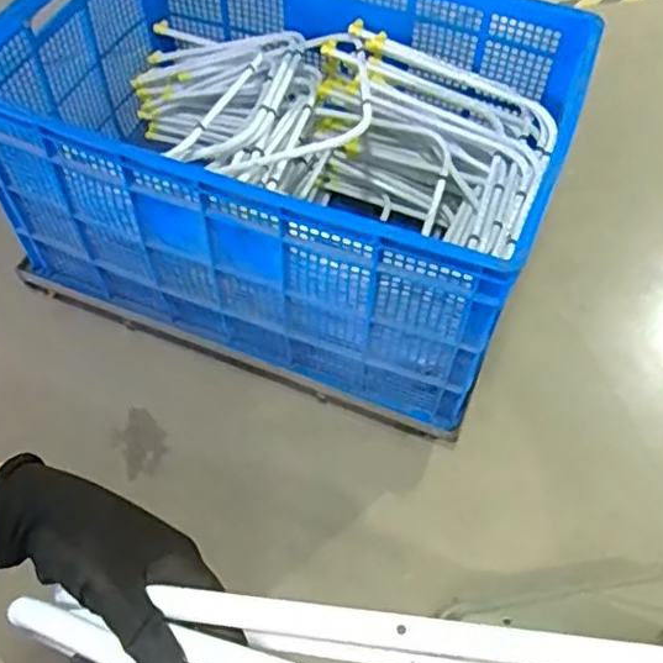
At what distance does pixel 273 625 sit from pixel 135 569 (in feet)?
0.269

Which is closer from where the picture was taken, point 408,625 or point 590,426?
point 408,625

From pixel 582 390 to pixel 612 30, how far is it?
153.0 centimetres

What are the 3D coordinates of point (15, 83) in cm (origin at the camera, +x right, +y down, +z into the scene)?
(-62.3, -48.9, 139.6)

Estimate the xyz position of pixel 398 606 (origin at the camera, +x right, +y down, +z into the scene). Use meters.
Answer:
(0.132, 0.544, 1.417)

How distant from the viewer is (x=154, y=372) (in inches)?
64.52

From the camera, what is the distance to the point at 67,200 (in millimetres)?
1399

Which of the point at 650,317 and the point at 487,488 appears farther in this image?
the point at 650,317

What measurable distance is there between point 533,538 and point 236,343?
0.784 metres

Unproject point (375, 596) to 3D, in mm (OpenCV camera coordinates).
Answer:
(89, 530, 1431)

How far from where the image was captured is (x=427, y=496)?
1575 mm

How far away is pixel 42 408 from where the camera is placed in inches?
63.11

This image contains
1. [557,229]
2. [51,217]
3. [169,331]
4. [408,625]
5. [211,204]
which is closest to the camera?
[408,625]

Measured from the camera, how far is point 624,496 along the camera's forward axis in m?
1.567

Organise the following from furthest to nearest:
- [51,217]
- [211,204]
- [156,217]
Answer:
1. [51,217]
2. [156,217]
3. [211,204]

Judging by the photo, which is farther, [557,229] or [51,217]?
[557,229]

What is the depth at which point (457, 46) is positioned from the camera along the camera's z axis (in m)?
1.524

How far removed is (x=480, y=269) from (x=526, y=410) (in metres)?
0.712

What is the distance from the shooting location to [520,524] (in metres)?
1.577

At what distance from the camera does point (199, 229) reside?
128.4 cm

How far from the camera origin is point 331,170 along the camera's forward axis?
68.81 inches

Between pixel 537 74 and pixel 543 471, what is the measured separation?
0.865 m

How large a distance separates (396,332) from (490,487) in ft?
1.686
